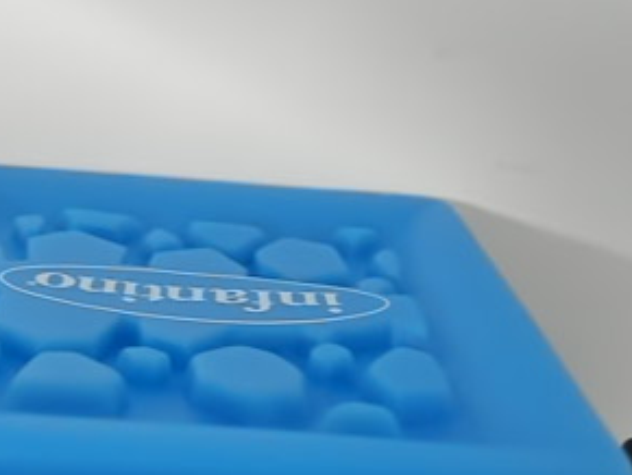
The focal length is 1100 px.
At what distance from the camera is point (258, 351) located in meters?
0.081

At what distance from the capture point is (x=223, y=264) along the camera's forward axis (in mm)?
96

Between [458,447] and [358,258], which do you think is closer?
[458,447]

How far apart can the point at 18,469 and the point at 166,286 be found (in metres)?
0.026

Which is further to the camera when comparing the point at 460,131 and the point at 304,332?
the point at 460,131

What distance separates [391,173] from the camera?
11.8 centimetres

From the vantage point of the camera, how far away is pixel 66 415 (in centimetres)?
7.3

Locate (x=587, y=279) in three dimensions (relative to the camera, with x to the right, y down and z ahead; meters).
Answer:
(0.029, 0.004, 0.124)

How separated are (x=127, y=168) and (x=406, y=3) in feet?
0.109

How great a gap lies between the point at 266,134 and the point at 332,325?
3.4 cm

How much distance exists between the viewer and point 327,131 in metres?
0.115

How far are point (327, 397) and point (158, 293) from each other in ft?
0.056

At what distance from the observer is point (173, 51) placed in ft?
0.363

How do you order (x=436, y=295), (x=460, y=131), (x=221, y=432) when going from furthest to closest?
1. (x=460, y=131)
2. (x=436, y=295)
3. (x=221, y=432)

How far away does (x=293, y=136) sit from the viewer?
0.115 m

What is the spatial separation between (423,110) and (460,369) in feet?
0.128

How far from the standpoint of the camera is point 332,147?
116 millimetres

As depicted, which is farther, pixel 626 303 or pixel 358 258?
pixel 626 303

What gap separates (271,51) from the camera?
0.367 feet

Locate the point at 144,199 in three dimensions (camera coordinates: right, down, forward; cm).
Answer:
(-1.7, -0.4, 10.9)

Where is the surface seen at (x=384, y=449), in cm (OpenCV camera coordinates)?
(0.4, 1.4, 7.4)

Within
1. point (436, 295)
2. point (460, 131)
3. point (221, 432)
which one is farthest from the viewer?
point (460, 131)
